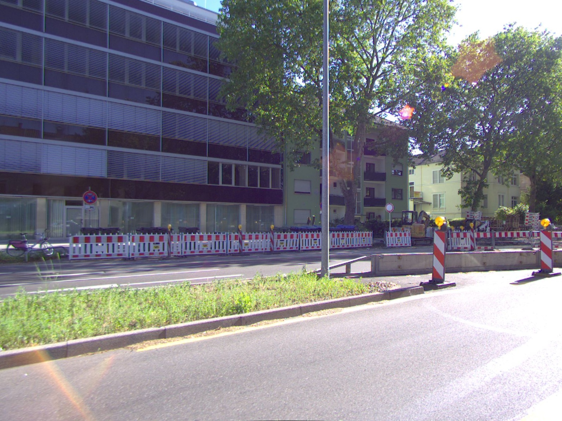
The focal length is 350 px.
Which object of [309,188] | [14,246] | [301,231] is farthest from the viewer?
[309,188]

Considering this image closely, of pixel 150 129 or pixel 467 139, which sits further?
pixel 467 139

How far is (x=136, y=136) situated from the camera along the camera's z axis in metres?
25.4

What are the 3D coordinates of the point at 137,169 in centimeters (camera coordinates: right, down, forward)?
(-1031, -280, 2519)

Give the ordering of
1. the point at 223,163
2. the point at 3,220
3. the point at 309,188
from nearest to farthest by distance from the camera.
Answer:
the point at 3,220 < the point at 223,163 < the point at 309,188

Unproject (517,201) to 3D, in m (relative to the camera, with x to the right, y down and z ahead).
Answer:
(32.58, -1.20, 46.90)

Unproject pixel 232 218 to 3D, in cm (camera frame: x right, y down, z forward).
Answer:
(-420, 70, 3029)

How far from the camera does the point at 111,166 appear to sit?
3009 centimetres

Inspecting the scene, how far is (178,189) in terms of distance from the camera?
88.6ft

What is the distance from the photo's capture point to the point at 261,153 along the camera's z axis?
31.0 metres

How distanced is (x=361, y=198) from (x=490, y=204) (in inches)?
976

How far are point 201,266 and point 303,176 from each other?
23.7 metres

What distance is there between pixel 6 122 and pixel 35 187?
3.98 m

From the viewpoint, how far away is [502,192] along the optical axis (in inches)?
2049

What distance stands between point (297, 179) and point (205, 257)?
65.6 ft

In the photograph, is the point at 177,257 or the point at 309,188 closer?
the point at 177,257

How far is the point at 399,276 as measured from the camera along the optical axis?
818cm

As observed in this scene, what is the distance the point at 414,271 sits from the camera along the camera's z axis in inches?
358

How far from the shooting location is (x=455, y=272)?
9099 millimetres

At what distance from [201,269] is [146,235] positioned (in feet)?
20.4

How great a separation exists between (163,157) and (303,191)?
13590mm

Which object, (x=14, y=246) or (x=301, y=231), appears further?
(x=301, y=231)

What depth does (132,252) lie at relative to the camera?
14784 mm
